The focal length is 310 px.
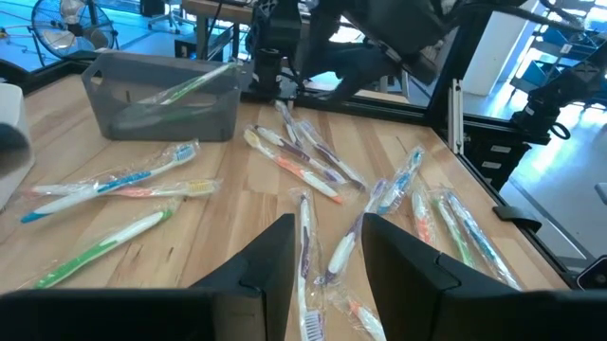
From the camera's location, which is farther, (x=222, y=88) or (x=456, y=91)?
(x=456, y=91)

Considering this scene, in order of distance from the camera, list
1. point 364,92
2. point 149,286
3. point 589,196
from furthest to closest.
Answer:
1. point 589,196
2. point 364,92
3. point 149,286

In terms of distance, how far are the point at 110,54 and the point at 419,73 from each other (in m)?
0.43

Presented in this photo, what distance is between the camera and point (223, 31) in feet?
7.89

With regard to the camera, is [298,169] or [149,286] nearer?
[149,286]

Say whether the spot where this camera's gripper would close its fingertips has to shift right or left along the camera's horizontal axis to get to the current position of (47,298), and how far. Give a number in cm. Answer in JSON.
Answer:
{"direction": "left", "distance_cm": 3.8}

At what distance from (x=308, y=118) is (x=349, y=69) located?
0.25 metres

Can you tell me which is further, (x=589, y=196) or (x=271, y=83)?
(x=589, y=196)

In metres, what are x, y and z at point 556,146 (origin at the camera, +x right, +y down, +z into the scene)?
(2.639, -0.286, 3.196)

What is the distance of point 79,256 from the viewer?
0.25 metres

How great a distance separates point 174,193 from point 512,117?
0.74 meters

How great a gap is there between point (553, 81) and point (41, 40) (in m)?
3.38

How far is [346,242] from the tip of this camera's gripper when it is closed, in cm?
21.7

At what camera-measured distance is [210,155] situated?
0.42m

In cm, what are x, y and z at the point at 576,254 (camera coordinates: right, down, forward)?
(155.4, 46.5, 174.4)

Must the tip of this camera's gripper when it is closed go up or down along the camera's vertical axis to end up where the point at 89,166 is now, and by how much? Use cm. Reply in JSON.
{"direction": "up", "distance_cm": 2.7}

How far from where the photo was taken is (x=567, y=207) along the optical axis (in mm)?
2177

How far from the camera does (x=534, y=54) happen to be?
3.56m

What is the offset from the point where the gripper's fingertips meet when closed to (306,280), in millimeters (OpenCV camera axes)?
(-9, 78, 167)

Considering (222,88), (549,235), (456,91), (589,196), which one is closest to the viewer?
(222,88)

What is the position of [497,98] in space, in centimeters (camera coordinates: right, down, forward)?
(238.1, -93.7, 377.7)

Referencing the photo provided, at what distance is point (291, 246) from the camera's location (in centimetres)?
8.6

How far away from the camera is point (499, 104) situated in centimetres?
357.9

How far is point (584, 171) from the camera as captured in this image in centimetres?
277.0

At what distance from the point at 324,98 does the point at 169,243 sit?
43.8 cm

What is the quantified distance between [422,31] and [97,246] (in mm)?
330

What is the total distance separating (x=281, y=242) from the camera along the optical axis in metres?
0.08
